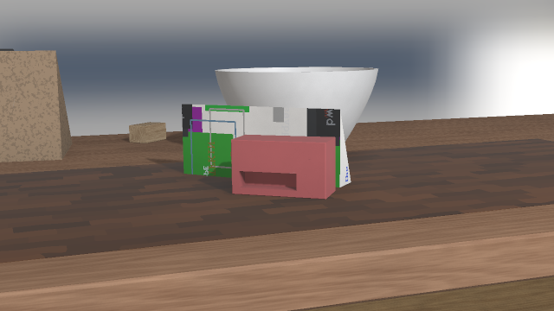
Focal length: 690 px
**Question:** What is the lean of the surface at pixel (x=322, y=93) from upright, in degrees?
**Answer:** 20

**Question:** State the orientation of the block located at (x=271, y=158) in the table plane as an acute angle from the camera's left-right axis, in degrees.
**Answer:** 18

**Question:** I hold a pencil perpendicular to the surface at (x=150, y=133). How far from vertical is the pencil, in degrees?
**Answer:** 90

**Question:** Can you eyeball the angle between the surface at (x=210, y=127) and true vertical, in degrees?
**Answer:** 0

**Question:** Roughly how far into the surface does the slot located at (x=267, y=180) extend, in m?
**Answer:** 0.013

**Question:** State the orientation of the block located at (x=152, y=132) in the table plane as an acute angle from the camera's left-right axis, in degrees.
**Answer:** 64

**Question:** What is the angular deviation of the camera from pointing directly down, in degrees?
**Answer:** 81

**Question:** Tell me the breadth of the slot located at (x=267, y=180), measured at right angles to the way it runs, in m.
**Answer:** 0.013

